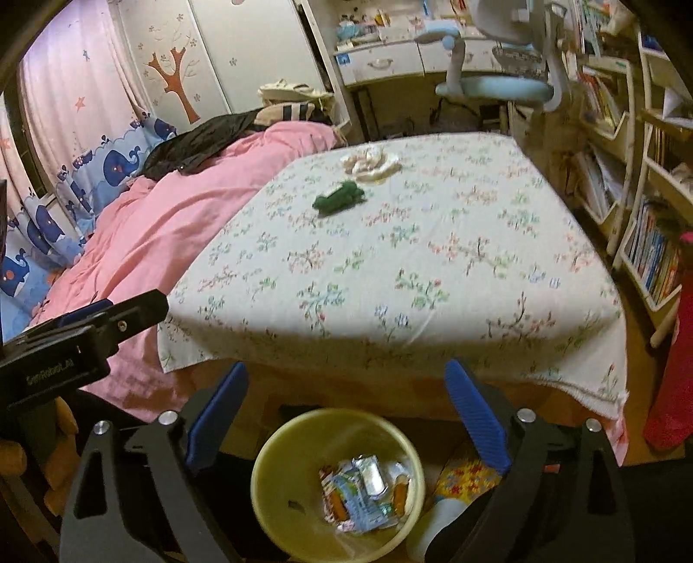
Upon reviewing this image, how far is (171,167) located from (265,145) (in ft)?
2.035

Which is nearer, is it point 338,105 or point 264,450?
point 264,450

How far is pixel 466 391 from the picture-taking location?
86mm

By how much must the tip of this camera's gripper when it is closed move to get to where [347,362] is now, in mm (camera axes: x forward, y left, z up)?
(83, 0, -22)

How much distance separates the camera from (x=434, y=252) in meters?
0.226

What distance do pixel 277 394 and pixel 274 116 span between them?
0.900 m

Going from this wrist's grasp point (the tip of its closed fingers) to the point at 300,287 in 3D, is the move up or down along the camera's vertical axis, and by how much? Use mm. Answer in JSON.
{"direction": "up", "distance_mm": 40}

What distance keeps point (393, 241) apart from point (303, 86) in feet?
3.881

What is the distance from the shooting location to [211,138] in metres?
0.793

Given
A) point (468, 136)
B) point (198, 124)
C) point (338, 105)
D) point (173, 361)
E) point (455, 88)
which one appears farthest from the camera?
point (198, 124)

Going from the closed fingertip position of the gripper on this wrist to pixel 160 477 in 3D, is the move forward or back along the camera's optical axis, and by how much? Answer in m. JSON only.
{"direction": "back", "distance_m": 0.088}

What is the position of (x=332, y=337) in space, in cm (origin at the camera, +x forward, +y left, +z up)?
(20.4, 1.0, -3.6)

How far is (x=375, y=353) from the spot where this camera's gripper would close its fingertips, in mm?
74

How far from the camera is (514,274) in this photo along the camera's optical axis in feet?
0.585

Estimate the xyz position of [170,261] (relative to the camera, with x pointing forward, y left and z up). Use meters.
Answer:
(0.336, 0.263, 0.044)

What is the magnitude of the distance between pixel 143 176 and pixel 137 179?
0.050 metres

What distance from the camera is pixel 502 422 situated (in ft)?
0.208

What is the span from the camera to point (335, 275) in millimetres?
240

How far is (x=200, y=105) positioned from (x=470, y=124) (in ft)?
5.435

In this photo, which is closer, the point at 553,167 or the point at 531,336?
the point at 531,336

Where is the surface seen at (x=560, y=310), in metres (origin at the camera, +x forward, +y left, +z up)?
(0.143, -0.152, -0.014)

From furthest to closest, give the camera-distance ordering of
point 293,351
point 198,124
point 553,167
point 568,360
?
point 198,124, point 553,167, point 293,351, point 568,360

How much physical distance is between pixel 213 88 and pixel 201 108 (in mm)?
163

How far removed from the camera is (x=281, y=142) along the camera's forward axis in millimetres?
696

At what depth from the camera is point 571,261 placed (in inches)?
6.45

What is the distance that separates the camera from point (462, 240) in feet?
0.743

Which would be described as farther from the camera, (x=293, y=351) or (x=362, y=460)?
(x=362, y=460)
